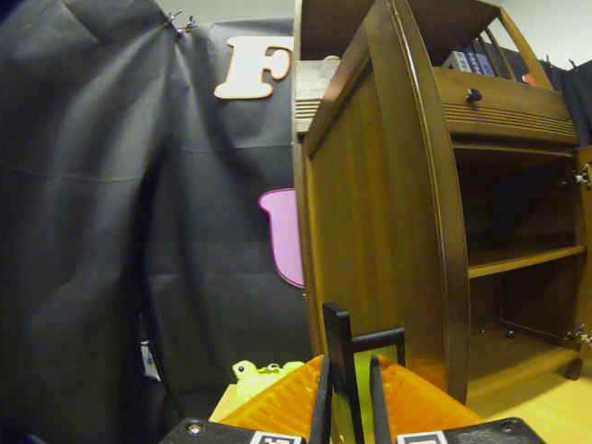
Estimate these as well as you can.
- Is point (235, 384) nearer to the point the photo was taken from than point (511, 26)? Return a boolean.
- False
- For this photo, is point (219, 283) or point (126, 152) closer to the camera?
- Point (126, 152).
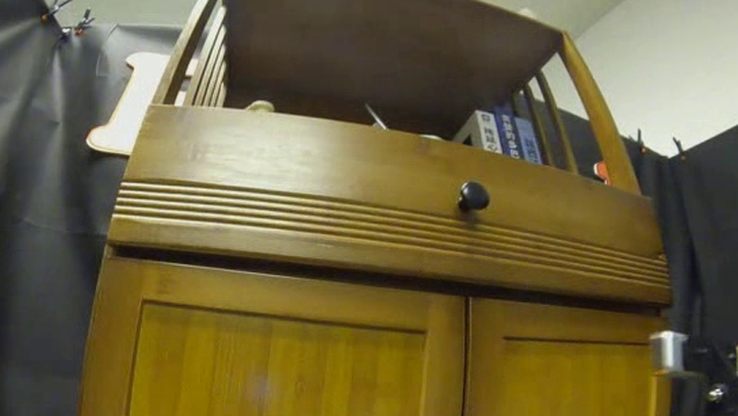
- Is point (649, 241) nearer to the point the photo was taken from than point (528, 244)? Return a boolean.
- False
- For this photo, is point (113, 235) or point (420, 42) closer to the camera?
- Point (113, 235).
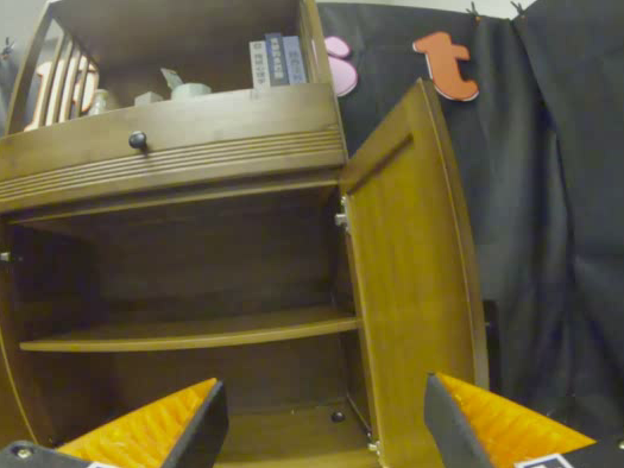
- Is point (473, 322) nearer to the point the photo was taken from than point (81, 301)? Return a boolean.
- True
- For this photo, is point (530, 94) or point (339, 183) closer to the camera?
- Point (339, 183).
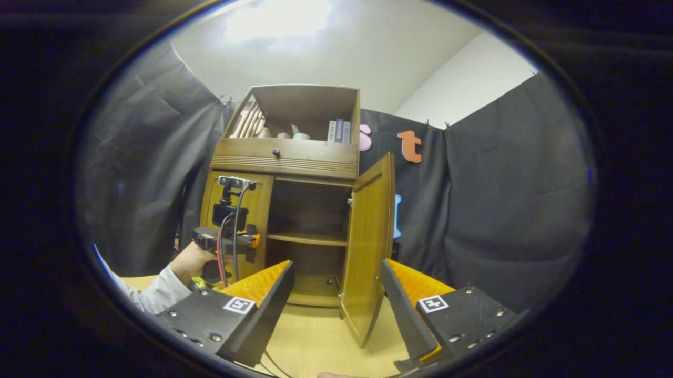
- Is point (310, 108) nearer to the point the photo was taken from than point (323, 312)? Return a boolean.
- False
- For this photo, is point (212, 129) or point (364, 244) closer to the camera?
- Point (364, 244).
